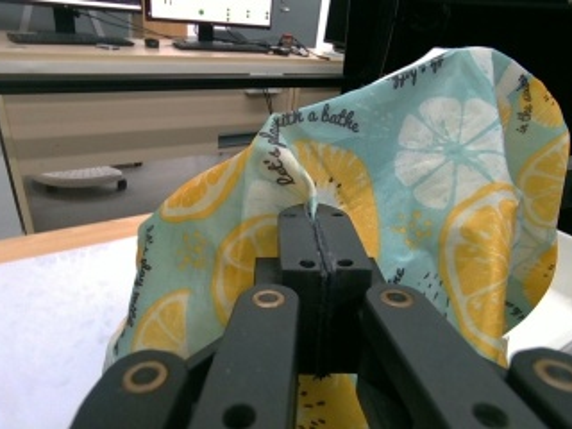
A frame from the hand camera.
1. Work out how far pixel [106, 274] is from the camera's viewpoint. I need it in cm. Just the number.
46.2
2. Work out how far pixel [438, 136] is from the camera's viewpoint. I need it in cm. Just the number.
14.6
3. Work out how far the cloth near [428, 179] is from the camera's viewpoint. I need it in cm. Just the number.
14.2
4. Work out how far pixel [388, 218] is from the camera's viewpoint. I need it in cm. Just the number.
14.2
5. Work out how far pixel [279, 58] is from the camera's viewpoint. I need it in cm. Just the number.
169.6
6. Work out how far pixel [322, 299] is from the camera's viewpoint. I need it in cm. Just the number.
8.1
